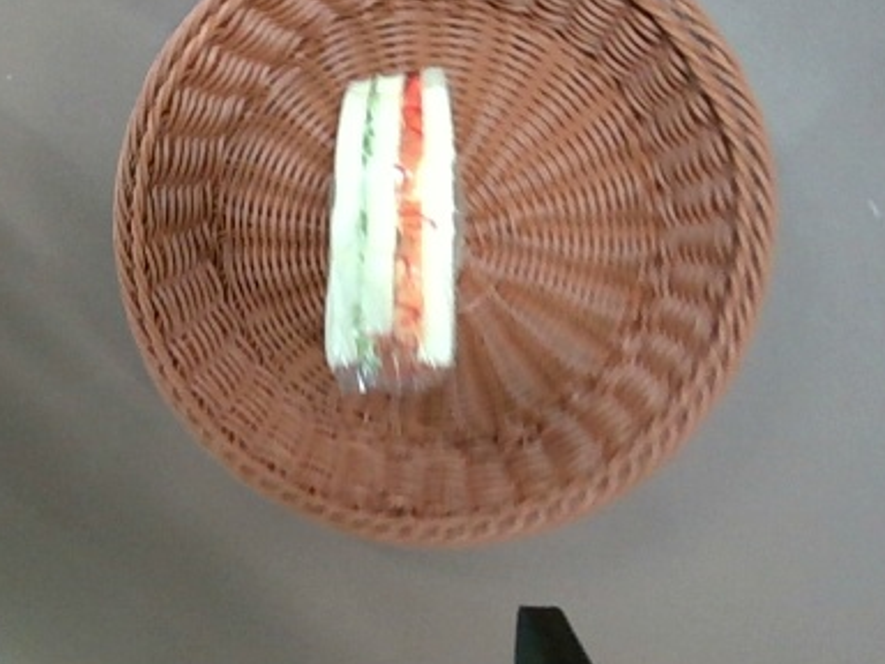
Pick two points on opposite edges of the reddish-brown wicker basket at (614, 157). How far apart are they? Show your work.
Physical size ~ 28.9 cm
Edge pixels: (116, 219), (773, 219)
Size in pixels = 773 - 116 = 657 px
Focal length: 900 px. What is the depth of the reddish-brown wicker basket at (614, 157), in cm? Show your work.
Distance = focal length * physical size / size in pixels = 900 * 28.9 / 657 = 39.6 cm
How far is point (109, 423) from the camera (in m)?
0.498
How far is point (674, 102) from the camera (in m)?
0.389
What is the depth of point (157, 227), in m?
0.424
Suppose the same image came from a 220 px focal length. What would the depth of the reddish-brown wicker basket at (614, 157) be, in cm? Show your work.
Distance = focal length * physical size / size in pixels = 220 * 28.9 / 657 = 9.7 cm
